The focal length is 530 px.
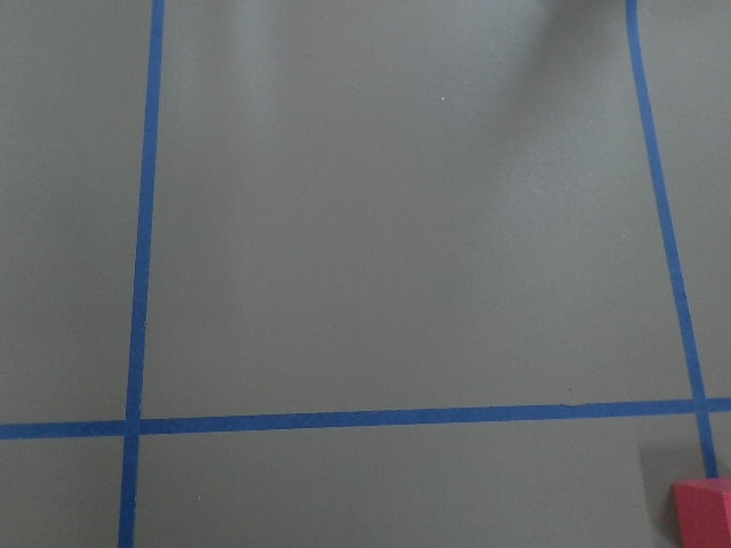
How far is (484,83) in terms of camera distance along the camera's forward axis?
433 millimetres

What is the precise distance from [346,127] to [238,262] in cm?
13.5

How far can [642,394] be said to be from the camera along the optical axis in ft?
1.265

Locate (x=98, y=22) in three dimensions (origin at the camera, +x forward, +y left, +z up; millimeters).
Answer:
(422, 213, 203)

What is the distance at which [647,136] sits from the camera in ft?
1.416

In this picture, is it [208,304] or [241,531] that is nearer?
[241,531]

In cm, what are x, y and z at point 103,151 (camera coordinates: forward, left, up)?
(39.8, 19.7, 9.4)

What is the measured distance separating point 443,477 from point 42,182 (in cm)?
35.9

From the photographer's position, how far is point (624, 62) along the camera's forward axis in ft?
1.463

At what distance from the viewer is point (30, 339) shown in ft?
1.199

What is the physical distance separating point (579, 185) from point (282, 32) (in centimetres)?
26.8

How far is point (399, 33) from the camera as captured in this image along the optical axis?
438 millimetres

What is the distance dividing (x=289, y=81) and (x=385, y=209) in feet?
0.426

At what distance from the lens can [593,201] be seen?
16.38 inches

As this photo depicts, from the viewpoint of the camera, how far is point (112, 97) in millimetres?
408

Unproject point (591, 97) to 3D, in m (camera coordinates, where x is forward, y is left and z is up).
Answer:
(0.436, -0.186, 0.147)

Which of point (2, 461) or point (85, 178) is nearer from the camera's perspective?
point (2, 461)

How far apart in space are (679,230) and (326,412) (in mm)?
307

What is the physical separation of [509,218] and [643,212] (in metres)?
0.108

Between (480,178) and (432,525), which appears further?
(480,178)

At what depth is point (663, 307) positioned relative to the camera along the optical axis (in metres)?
0.401
